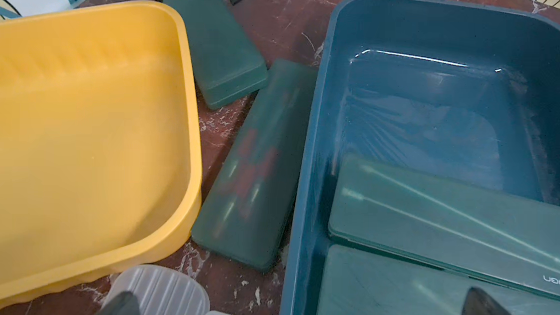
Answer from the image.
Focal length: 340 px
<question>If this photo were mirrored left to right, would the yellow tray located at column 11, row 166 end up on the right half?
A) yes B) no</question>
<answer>A</answer>
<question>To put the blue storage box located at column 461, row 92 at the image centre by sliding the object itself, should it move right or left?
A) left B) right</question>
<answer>A</answer>
